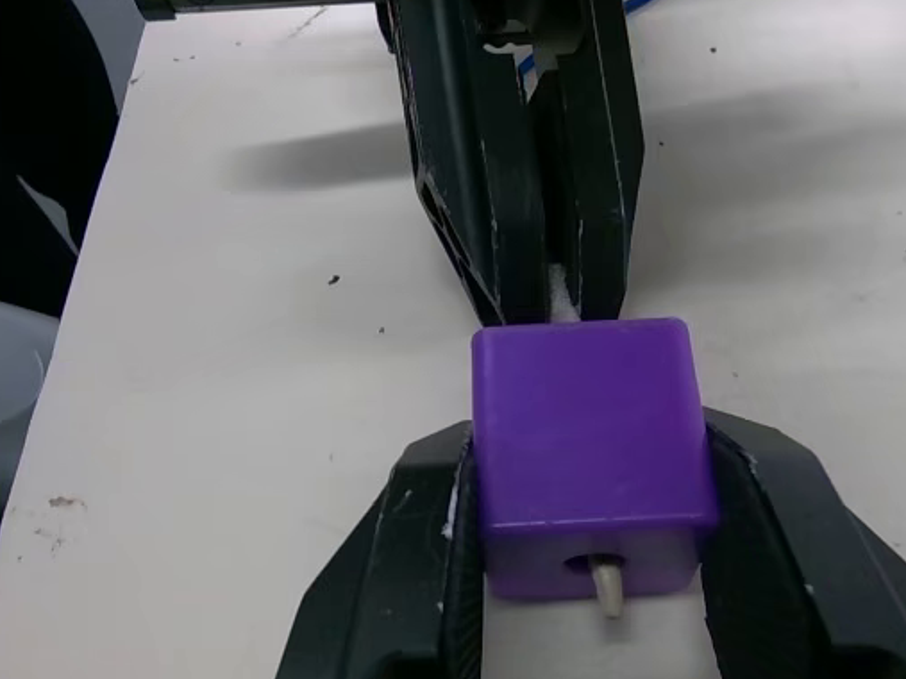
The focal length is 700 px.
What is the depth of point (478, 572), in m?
0.080
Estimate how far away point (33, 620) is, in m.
0.098
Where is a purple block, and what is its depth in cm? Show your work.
Pixel: (588, 451)
Endpoints: (584, 322), (606, 602)
Span in pixels = √((606 - 584)² + (602 - 322)²) = 281 px
Real span ≈ 3.5 cm
Depth = focal length × real span / span in pixels = 700 × 3.5 / 281 = 8.7 cm
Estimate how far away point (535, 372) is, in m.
0.086
